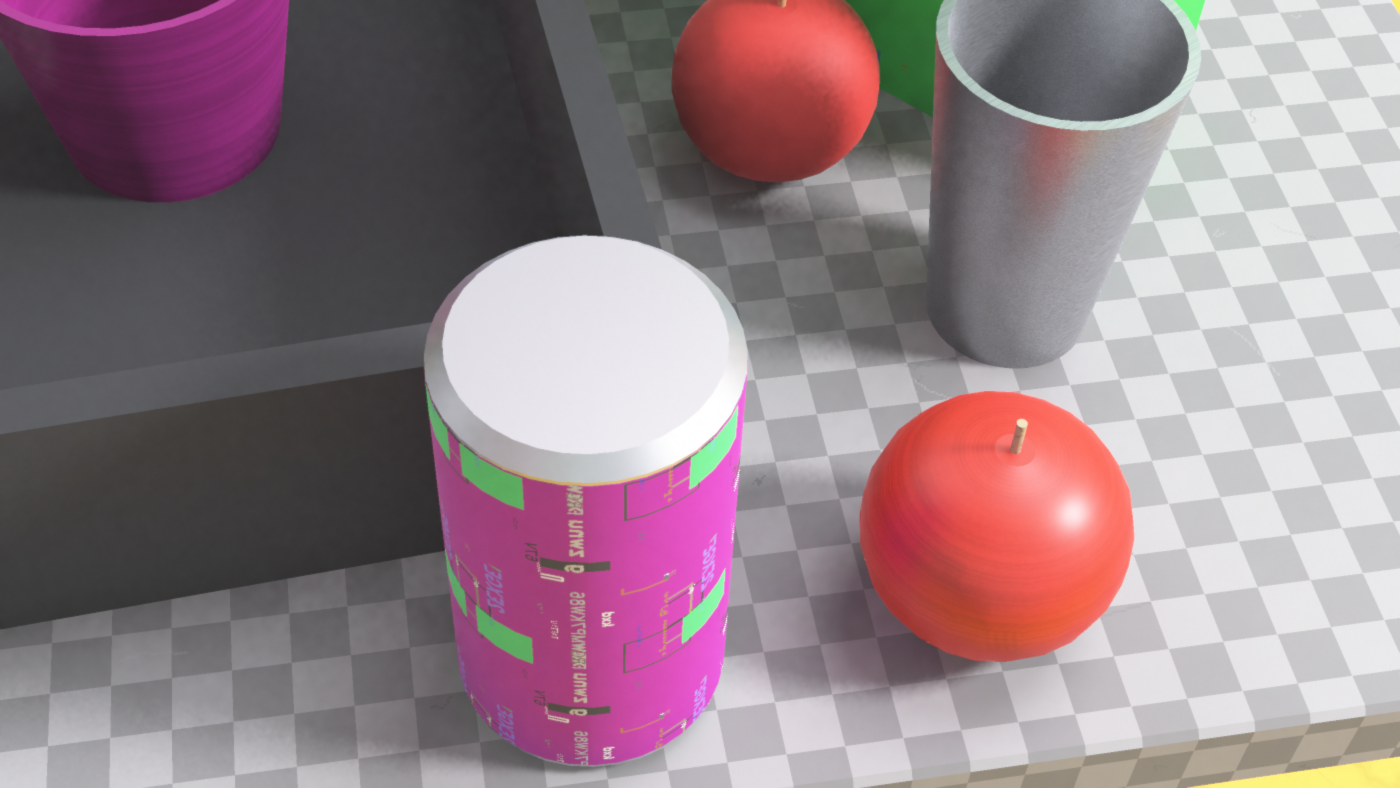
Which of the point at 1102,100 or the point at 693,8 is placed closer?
the point at 1102,100

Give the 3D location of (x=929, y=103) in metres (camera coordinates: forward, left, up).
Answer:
(0.618, -0.072, 0.091)

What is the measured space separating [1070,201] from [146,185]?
268 millimetres

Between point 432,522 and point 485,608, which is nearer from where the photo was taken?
point 485,608

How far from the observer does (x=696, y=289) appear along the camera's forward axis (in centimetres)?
40.8

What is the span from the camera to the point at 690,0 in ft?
2.144

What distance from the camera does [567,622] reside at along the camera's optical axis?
420mm

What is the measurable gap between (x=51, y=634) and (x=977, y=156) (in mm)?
261

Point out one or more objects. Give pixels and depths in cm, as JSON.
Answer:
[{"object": "can", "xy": [588, 491], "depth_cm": 38.3}]

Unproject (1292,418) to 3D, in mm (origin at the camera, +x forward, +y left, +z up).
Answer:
(549, -166, -7)

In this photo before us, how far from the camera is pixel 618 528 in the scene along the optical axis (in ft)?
1.292

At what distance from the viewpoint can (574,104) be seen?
0.511m

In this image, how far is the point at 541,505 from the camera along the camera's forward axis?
0.388 meters

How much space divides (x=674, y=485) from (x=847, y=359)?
0.176 m

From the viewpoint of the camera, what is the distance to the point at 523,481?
0.384m

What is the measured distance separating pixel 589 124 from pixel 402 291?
90mm

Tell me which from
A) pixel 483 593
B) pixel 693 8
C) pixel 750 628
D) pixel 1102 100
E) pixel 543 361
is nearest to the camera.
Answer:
pixel 543 361

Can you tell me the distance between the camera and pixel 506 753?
0.475 meters
